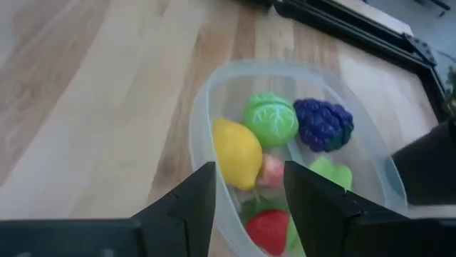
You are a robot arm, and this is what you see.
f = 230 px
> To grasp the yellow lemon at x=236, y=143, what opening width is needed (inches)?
About 1.3 inches.
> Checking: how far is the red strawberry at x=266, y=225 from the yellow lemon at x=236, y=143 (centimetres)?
About 6.0 centimetres.
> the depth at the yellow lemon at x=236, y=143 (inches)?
About 6.5 inches.
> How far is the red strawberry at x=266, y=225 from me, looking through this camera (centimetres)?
About 15.7 centimetres.
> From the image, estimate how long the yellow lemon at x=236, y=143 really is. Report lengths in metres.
About 0.050 metres.
